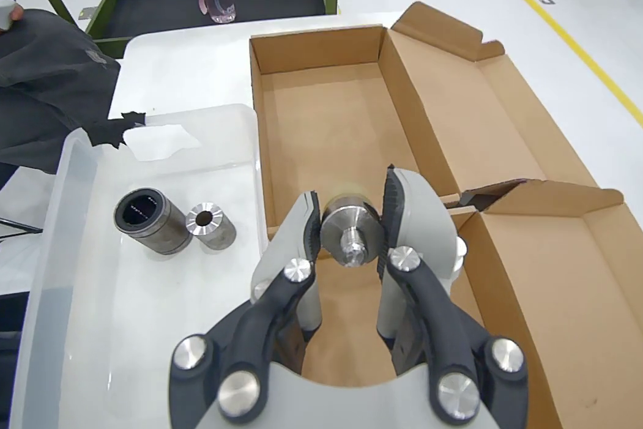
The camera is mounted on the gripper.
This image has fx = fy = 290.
Give your best guess for how wide the silver metal cylinder located at 150,231 is. Round it. Tell me briefly.
Answer:
5 centimeters wide.
Compute the depth of the silver metal cylinder located at 150,231 in camera coordinates. Round it. Tell me briefly.
Answer:
About 29 centimeters from the camera.
